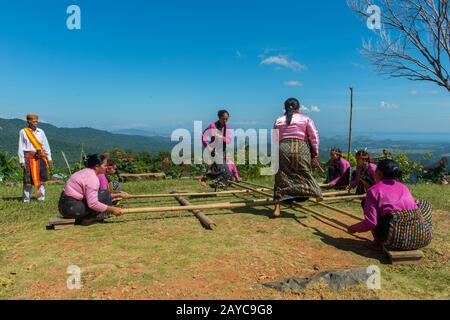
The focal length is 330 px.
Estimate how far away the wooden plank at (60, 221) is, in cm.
483.4
